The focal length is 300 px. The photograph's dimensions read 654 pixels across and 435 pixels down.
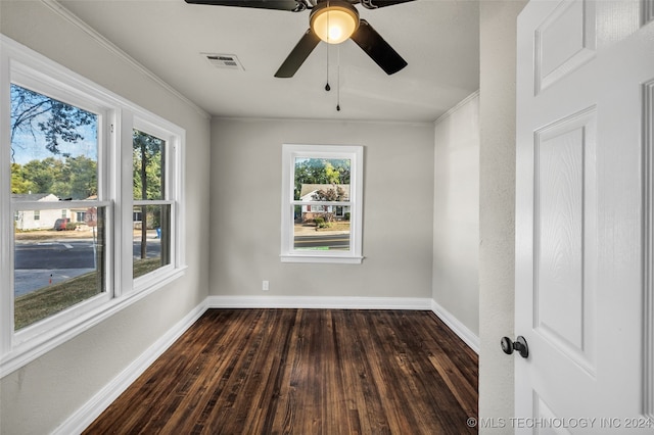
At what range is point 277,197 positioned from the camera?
398cm

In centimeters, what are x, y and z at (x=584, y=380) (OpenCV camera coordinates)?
(62, 40, 73)

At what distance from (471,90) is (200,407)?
348cm

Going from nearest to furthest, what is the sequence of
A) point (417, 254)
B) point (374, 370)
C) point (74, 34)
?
1. point (74, 34)
2. point (374, 370)
3. point (417, 254)

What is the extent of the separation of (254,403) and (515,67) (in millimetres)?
2462

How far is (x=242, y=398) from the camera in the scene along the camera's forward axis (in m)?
2.16

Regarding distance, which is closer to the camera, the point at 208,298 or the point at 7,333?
the point at 7,333

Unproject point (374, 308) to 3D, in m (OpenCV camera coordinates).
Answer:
(0.63, 1.22, 4.00)

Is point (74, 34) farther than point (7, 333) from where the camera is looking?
Yes

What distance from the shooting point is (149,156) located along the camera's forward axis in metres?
2.79

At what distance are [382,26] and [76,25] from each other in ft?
6.15

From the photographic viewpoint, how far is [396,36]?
1.99 metres

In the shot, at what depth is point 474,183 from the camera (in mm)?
2990

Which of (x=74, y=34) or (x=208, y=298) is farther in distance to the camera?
(x=208, y=298)

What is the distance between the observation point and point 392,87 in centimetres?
283

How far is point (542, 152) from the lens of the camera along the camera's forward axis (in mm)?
915

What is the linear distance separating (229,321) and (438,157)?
3298 mm

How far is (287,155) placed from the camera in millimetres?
3939

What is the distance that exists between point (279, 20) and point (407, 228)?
9.52 ft

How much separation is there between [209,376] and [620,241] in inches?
106

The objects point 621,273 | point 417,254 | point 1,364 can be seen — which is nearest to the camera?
point 621,273

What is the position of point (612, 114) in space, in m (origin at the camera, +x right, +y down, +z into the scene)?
(0.61, -0.22, 0.64)

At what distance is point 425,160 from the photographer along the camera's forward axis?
3.99 metres
